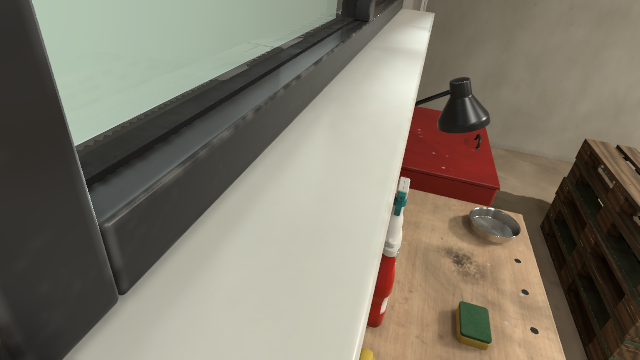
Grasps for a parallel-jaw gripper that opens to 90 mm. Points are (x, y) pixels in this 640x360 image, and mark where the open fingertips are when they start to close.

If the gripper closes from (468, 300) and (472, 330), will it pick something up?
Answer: No

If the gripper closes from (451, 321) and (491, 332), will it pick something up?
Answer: Yes

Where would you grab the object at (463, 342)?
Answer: [[452, 326], [492, 347]]

